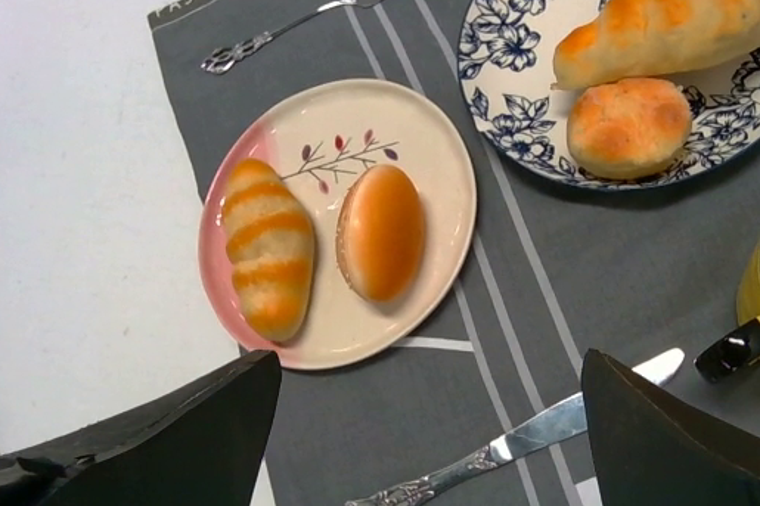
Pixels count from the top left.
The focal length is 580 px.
Select up or down. In the frame, which way is the placemat near <627, 275> from the small round roll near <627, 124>?
[1] down [2] up
-> 1
Is the small round roll narrow enough to fit between fingers that open to 0.04m?
[1] Yes [2] No
-> 2
Which way should someone move the placemat near <627, 275> so it appears centred left-to-right in the photo, with the camera unchanged?
[1] right [2] left
-> 2
